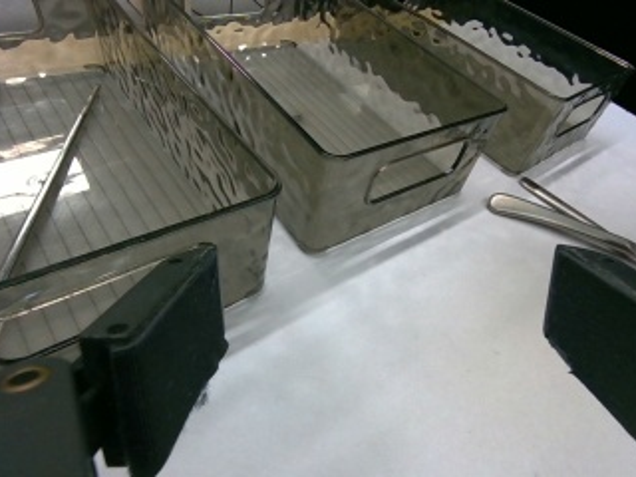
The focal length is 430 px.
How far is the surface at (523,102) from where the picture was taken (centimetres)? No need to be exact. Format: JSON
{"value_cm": 33}

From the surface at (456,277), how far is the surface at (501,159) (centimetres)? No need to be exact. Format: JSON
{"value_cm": 15}

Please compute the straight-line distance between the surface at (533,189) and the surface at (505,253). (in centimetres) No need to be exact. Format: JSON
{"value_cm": 9}

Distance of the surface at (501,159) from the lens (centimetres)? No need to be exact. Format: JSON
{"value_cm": 36}

